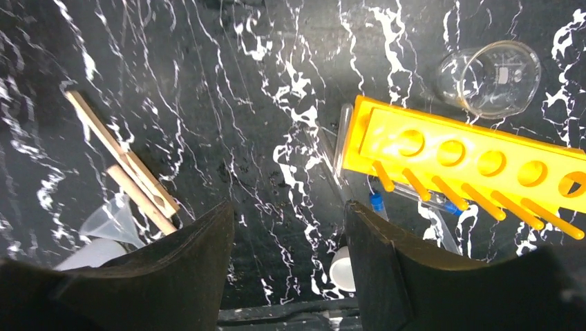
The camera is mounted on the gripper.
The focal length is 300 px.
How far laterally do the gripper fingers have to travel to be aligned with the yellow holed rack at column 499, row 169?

Roughly 0.168 metres right.

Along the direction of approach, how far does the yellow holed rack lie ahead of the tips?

Roughly 0.063 metres.

